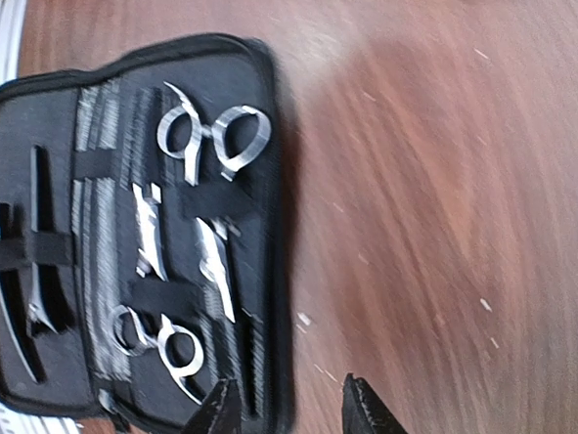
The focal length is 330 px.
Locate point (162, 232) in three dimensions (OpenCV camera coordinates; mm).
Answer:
(-63, 8, 157)

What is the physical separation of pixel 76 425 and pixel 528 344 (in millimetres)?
296

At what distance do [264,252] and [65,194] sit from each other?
4.87 inches

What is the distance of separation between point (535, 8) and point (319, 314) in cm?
22.3

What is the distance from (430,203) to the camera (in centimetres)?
14.6

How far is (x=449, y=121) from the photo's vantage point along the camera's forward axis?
0.477 ft

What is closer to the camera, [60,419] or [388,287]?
[388,287]

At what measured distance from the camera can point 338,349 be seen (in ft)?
0.492

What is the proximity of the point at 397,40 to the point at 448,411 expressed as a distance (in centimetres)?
19.5

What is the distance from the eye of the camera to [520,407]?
0.132 metres

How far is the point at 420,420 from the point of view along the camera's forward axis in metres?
0.141

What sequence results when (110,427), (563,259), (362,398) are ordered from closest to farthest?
(362,398) < (563,259) < (110,427)

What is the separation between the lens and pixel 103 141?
0.541 feet

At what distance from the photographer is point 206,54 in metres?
0.154

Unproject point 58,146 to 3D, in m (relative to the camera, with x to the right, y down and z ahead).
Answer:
(-0.140, -0.043, 0.165)

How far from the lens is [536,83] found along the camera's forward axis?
13.7cm

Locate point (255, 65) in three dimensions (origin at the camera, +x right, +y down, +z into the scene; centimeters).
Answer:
(-1.6, -7.2, 14.6)

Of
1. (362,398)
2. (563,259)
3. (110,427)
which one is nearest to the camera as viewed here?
(362,398)

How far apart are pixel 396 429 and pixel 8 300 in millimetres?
215

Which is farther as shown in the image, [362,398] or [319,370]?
[319,370]

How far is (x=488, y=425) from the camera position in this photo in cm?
13.5

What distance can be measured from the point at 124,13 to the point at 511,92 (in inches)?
9.62

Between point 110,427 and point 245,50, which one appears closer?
point 245,50
